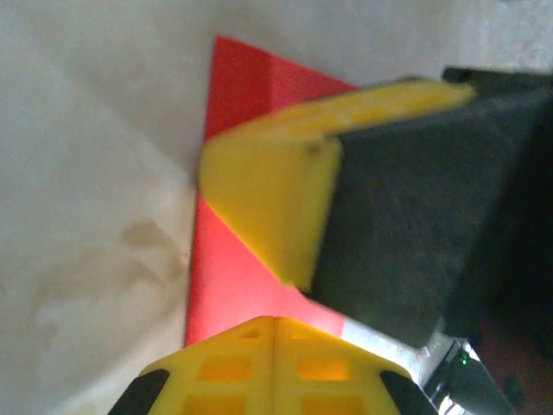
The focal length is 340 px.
### What distance separates the red paper at 227,277 from the camera, in m?
0.11 meters

### What's the z-distance of the surface at 392,352 from the camera, in m?
0.26 meters

### What's the camera depth reading for the surface at 422,220, in m?
0.06 meters

### For this image, determine the depth of the surface at 451,263. (Unit: m)
0.07 meters

### Which is the closer of the two, the surface at 403,180 or the surface at 267,107?
the surface at 403,180

